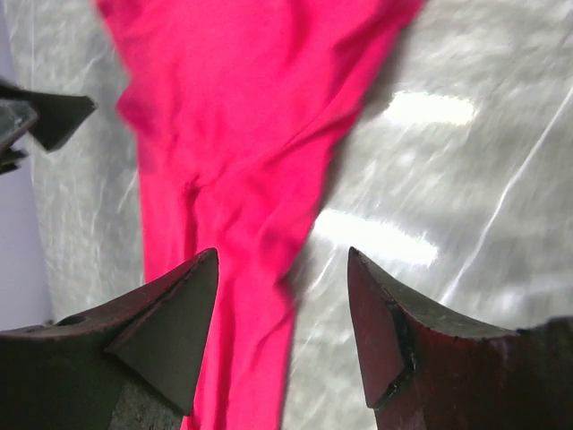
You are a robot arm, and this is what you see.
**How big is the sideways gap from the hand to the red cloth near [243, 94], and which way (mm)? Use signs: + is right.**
-31

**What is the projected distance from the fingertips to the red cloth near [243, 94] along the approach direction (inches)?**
5.6

